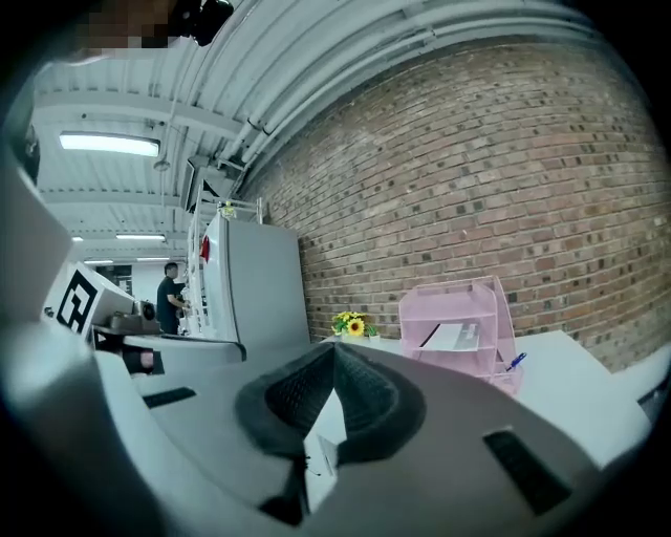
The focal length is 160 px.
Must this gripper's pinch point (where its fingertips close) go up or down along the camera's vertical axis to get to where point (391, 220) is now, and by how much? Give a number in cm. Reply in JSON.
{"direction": "up", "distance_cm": 28.0}

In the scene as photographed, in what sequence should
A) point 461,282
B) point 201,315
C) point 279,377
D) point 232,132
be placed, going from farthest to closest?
point 232,132 > point 201,315 > point 461,282 > point 279,377

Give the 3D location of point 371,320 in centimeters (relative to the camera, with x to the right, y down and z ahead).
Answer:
(20.9, 30.9, 84.7)

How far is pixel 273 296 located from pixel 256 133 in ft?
5.296

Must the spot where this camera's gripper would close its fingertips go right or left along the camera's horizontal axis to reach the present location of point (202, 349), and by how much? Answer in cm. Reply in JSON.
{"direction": "left", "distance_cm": 10.2}

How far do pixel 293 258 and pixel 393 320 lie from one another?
0.731 metres

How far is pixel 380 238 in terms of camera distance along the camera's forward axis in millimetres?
809

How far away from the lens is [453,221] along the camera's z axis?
0.589 metres

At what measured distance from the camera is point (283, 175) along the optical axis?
1335mm

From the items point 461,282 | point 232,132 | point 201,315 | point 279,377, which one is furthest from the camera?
point 232,132

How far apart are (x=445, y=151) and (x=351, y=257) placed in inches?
29.36

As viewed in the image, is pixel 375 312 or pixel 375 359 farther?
pixel 375 312

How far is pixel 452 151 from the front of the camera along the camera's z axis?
54.9cm

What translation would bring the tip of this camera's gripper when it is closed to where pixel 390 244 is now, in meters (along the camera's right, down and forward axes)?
(0.292, -0.156, 0.668)

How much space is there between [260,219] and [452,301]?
1.577 m

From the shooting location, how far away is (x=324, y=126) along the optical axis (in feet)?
3.355

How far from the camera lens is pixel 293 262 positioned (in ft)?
3.426

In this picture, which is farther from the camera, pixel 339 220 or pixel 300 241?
pixel 300 241

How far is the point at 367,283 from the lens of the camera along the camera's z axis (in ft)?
2.826

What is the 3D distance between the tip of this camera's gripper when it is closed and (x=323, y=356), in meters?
0.012

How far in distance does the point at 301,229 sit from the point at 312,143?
728 millimetres

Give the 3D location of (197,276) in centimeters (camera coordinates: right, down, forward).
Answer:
(-100.4, 8.2, 95.0)

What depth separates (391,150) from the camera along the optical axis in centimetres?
73.4

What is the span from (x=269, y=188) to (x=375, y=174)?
1.166 meters

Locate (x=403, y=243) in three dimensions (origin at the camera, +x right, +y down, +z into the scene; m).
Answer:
(0.336, -0.105, 0.735)

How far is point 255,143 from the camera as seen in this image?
120.7 centimetres

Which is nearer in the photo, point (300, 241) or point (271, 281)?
point (271, 281)
